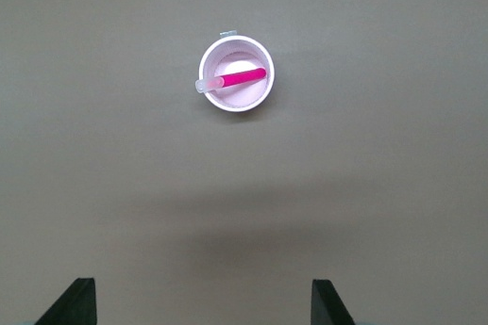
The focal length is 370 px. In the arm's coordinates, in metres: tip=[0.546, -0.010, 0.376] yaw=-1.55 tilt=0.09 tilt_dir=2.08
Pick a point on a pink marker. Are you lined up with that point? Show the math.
Pink marker: pixel (208, 84)
Going straight down, the gripper lands at: (242, 157)
Offset right in the picture ≈ -0.035 m
Offset up in the picture ≈ 0.104 m
Picture right, in the arm's axes = (cos(yaw), sin(yaw)) = (cos(-1.55), sin(-1.55)) = (0.021, -1.000)
Picture up, in the arm's axes = (-sin(yaw), cos(yaw)) = (1.000, 0.021)
Move = offset right × picture right + offset up × picture up = -0.035 × (0.021, -1.000) + 0.104 × (1.000, 0.021) = (0.103, 0.037) m
Target = tip + move = (0.546, -0.010) + (0.103, 0.037) = (0.649, 0.027) m
Distance to move = √(0.103² + 0.037²) = 0.109 m
Lined up (within 0.02 m)? 0.109 ≥ 0.02, so no
